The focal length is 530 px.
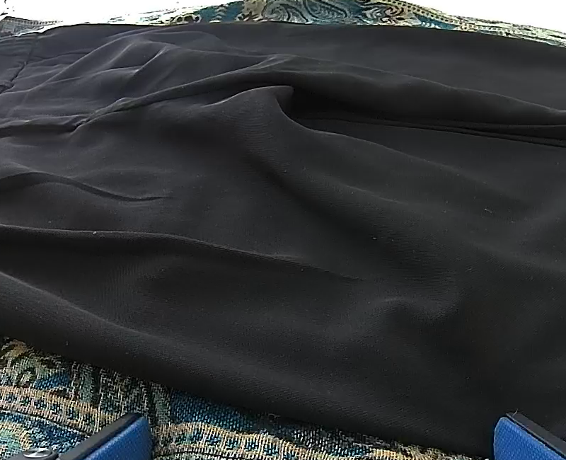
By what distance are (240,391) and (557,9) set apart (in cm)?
88.9

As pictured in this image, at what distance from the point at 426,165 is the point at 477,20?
409 millimetres

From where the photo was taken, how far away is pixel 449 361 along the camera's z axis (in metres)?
0.16

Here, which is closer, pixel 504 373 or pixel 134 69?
pixel 504 373

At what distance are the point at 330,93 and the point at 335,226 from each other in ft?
0.36

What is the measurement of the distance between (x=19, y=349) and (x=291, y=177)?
13.2cm

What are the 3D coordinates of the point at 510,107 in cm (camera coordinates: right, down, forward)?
(13.7, -7.8, 29.9)

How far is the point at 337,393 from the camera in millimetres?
153

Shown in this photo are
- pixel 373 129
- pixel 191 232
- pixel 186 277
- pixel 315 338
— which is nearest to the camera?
pixel 315 338

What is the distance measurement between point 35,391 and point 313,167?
0.482 feet

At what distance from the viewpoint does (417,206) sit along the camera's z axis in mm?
218

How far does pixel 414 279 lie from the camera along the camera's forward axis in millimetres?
188

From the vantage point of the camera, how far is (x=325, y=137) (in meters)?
0.26

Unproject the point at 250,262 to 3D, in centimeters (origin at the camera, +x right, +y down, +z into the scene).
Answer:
(-1.2, 1.2, 19.7)

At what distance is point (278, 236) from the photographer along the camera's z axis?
0.726ft

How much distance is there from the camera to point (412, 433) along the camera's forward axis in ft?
0.47

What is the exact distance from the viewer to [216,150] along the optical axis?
264mm

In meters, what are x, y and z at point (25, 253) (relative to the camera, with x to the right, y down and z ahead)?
(-0.109, 0.007, 0.205)

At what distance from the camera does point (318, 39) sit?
1.487 feet

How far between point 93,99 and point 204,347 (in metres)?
0.25

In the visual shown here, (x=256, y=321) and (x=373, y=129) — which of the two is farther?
(x=373, y=129)

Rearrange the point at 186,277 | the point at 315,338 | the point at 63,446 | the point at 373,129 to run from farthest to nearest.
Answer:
the point at 373,129 → the point at 186,277 → the point at 315,338 → the point at 63,446

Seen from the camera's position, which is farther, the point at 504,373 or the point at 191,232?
the point at 191,232
